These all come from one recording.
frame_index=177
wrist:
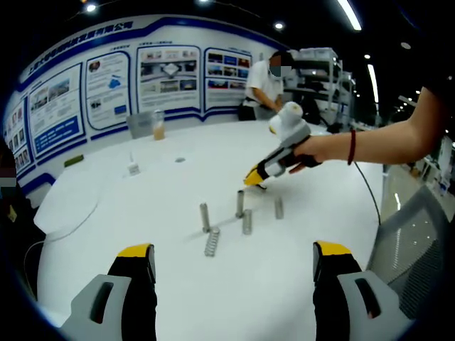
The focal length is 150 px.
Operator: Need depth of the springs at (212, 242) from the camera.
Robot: About 22.7 centimeters
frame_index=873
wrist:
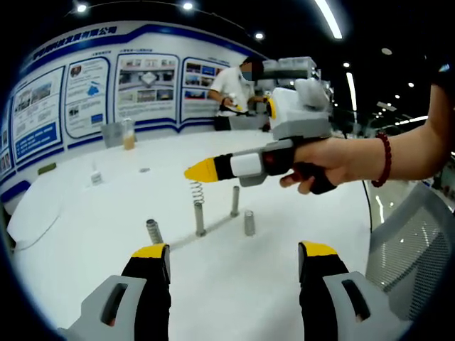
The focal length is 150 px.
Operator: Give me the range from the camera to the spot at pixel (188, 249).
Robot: About 19.3 centimeters
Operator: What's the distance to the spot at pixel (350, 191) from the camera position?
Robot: About 37.2 centimeters
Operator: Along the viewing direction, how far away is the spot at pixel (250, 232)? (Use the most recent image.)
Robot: About 22.9 centimeters
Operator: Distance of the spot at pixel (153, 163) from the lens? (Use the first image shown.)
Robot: About 51.0 centimeters
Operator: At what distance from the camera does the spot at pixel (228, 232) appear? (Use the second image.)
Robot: About 23.3 centimeters
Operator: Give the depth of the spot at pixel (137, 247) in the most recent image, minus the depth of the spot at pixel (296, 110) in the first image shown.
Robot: -6.2 centimeters
